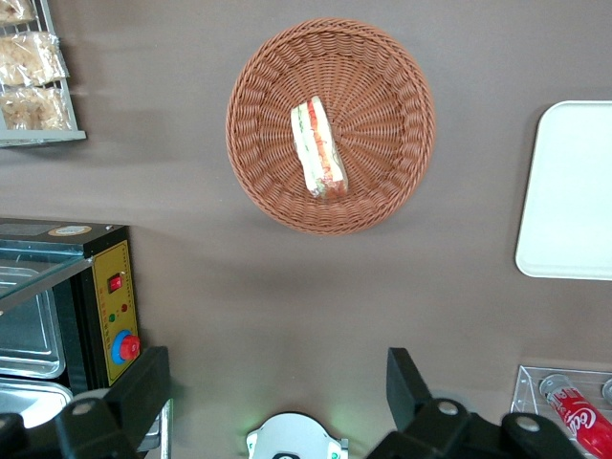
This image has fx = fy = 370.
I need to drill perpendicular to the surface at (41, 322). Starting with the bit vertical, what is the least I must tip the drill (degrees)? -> 4
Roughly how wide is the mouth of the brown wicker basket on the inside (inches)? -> 10.8
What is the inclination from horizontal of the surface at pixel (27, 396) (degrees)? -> 8
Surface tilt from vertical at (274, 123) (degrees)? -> 82
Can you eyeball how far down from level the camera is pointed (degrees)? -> 73
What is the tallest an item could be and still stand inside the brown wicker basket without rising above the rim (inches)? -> 1.9
